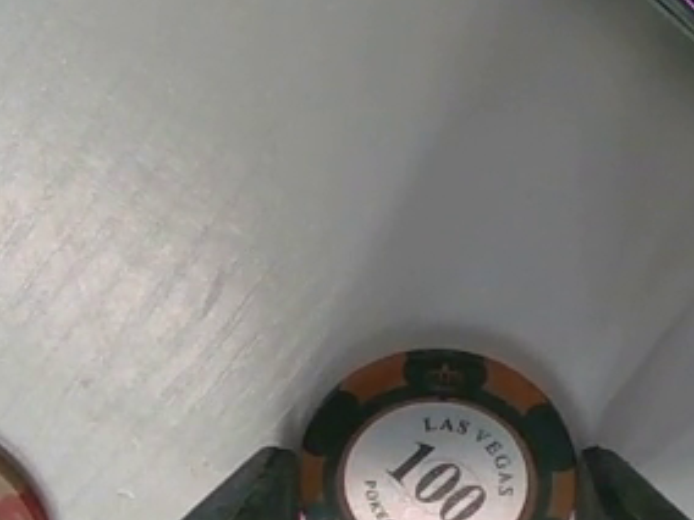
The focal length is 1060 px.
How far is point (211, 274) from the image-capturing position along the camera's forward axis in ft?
0.47

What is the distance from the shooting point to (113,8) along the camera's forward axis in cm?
13.4

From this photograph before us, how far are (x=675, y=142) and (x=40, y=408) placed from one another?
0.10 m

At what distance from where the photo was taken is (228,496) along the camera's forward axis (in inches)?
4.65

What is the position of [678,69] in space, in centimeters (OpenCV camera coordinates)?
(4.1, -2.3, 12.8)

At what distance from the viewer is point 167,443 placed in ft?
0.50

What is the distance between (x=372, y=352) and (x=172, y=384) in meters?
0.03

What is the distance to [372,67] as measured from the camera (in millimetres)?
133

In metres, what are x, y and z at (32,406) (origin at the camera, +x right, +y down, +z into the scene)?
(-0.044, 0.021, 0.153)

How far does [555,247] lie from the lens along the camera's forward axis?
5.41 inches

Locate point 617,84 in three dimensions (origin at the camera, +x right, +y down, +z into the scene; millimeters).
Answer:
(34, -22, 130)

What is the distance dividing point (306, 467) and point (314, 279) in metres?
0.03

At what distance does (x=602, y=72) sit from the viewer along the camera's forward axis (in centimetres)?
13.0

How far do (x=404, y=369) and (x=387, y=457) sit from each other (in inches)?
0.52

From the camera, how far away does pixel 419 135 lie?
5.30 inches

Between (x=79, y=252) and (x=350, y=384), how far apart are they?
4.0 centimetres

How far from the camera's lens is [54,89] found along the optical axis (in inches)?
5.43

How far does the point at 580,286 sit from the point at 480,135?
0.02m
